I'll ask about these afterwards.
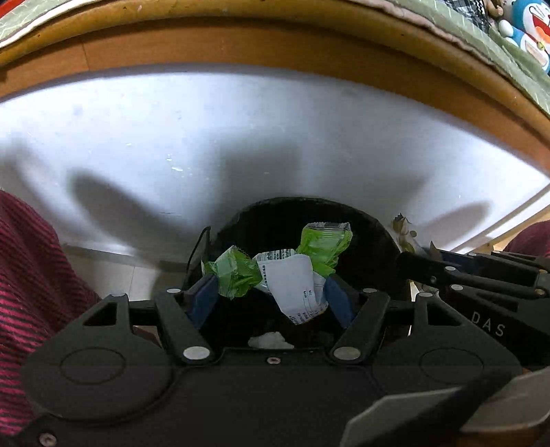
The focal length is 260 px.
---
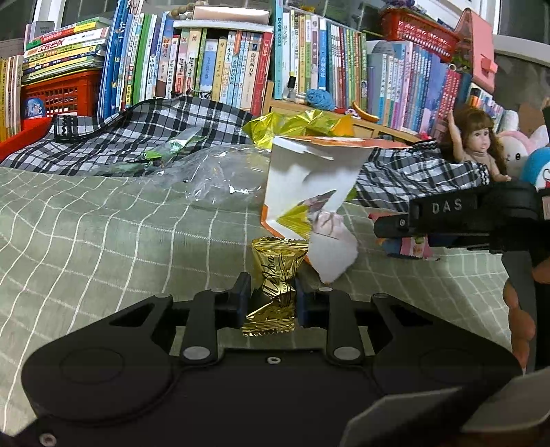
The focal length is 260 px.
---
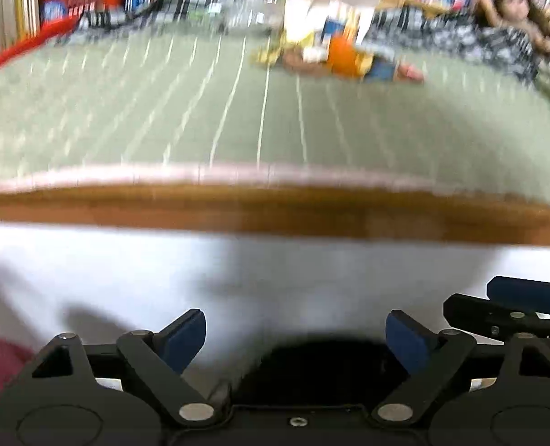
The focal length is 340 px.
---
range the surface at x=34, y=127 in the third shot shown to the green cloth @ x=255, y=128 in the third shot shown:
0.21 m
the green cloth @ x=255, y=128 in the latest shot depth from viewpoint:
0.25 m
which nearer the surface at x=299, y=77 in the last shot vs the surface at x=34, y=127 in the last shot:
the surface at x=34, y=127 in the last shot
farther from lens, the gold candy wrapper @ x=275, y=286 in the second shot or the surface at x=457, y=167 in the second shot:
the surface at x=457, y=167 in the second shot
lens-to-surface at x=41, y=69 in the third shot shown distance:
0.35 m
